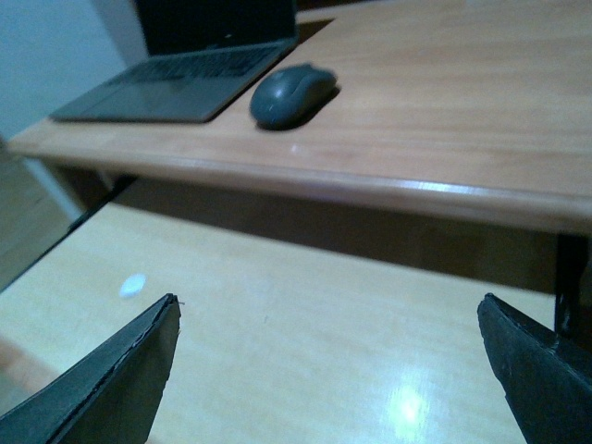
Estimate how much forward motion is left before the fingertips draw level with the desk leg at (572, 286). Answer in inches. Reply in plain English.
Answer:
Looking down the gripper's axis, the fingertips are behind the desk leg at (572, 286) by 4.4 in.
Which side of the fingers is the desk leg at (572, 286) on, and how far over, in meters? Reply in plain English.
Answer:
The left/right gap between the gripper fingers and the desk leg at (572, 286) measures 0.173 m to the right.
